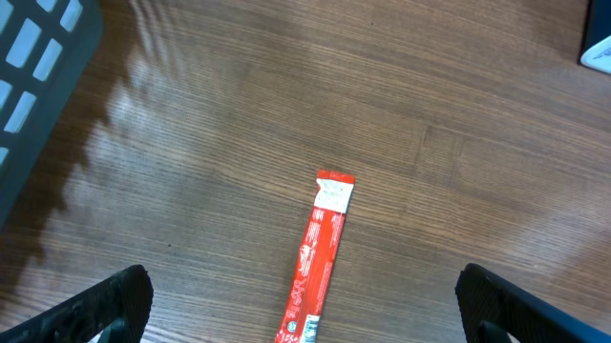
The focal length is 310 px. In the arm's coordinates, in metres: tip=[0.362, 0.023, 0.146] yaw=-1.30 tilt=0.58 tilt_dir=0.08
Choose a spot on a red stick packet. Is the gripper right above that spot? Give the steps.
Red stick packet: pixel (298, 329)
Where the gripper would land: (280, 234)
Gap right in the image ≈ 0.013 m
Gap up in the image ≈ -0.072 m
Image right, in the arm's axes = (cos(yaw), sin(yaw)) = (cos(-1.30), sin(-1.30)) = (0.267, -0.964)
Image up, in the arm's axes = (-sin(yaw), cos(yaw)) = (0.964, 0.267)
Move = gap right × image right + gap up × image up = 0.013 × (0.267, -0.964) + (-0.072) × (0.964, 0.267) = (-0.066, -0.032) m
Target = tip + move = (0.362, 0.023) + (-0.066, -0.032) = (0.296, -0.009) m
Length of the move = √((-0.066)² + (-0.032)²) = 0.073 m
Lined up (within 0.02 m)? 0.073 ≥ 0.02, so no
